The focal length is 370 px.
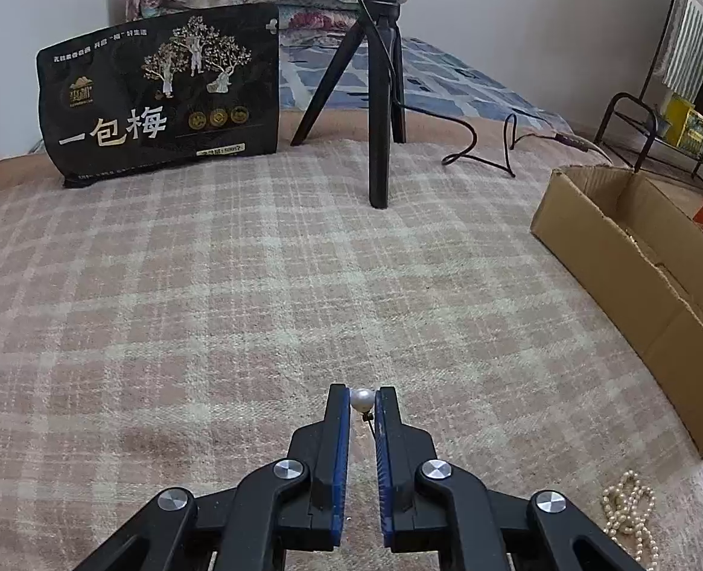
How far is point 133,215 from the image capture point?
25.9 centimetres

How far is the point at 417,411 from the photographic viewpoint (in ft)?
0.567

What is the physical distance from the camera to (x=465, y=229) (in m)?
0.282

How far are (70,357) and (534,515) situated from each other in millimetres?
225

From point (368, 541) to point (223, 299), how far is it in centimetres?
15.1

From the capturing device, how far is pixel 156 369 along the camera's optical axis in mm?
171

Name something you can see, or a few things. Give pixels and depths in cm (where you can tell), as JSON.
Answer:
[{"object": "checked blanket", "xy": [177, 314], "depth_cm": 19.7}, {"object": "cable", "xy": [475, 136]}, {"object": "small white pearl earring", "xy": [361, 401], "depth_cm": 11.9}, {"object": "tripod", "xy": [378, 104], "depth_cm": 27.9}, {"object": "box", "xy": [659, 283], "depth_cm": 18.2}, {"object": "black snack bag", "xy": [165, 104], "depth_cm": 27.6}]

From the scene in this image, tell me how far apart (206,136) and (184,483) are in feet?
0.945

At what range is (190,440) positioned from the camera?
0.149 metres

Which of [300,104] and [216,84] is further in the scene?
[300,104]

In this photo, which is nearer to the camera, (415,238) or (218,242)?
(218,242)

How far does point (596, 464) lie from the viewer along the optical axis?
154 mm

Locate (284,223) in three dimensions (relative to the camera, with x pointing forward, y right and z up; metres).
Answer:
(0.267, -0.049, 0.045)

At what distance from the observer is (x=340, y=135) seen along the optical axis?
1.272 feet

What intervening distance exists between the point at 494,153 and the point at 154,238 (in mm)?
377

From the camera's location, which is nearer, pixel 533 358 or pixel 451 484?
pixel 451 484

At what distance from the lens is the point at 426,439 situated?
91mm

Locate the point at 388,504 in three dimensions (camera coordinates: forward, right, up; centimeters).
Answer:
(7.0, 0.8, -4.7)
